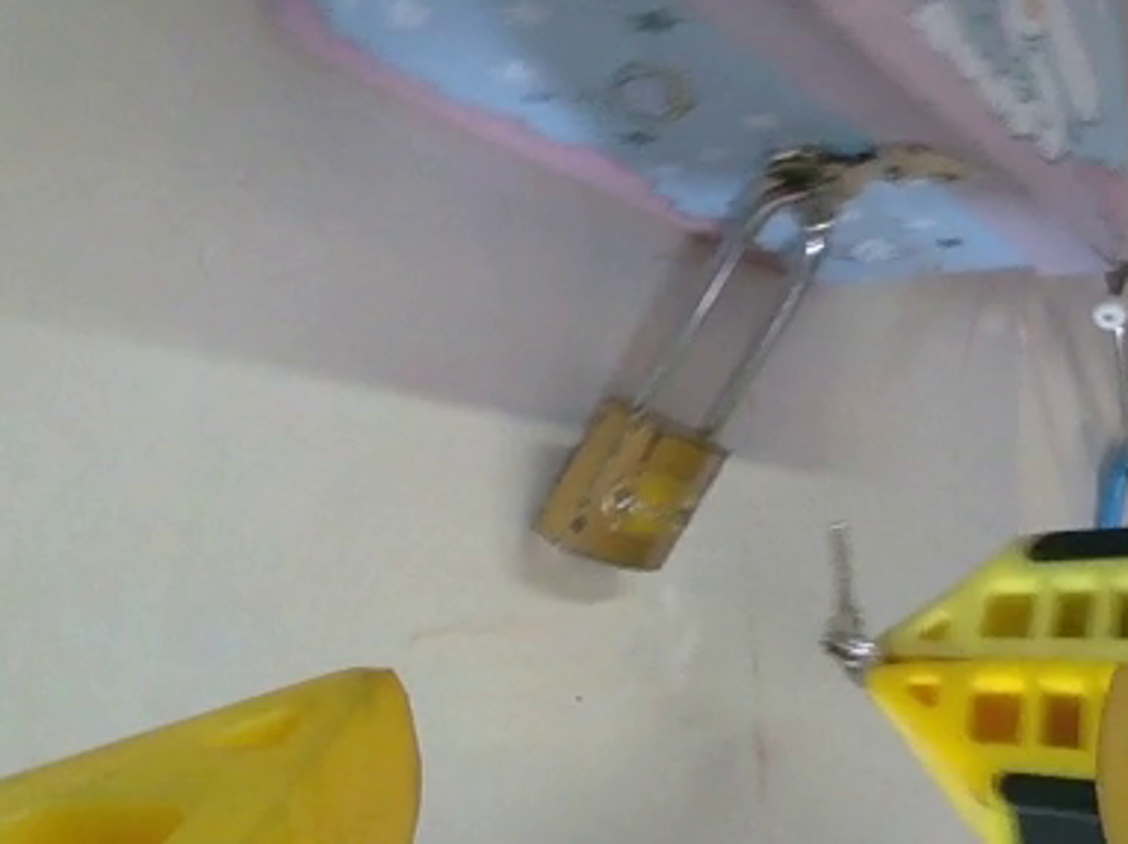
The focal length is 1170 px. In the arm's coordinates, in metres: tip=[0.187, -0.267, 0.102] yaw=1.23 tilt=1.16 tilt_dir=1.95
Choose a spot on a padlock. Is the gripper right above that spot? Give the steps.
Padlock: at (639, 470)
Where the gripper would land: (128, 669)
Gap right in the image ≈ 0.074 m
Gap up in the image ≈ 0.026 m
Image right, in the arm's axes = (cos(yaw), sin(yaw)) = (cos(1.23), sin(1.23)) = (0.334, 0.942)
Image up, in the arm's axes = (-sin(yaw), cos(yaw)) = (-0.942, 0.334)
Move = gap right * image right + gap up * image up = 0.074 * (0.334, 0.942) + 0.026 * (-0.942, 0.334) = (0.000, 0.078) m
Target = tip + move = (0.187, -0.267) + (0.000, 0.078) = (0.187, -0.189) m
Length of the move = sqrt(0.000^2 + 0.078^2) = 0.078 m
Lined up (within 0.02 m)? 0.078 >= 0.02, so no
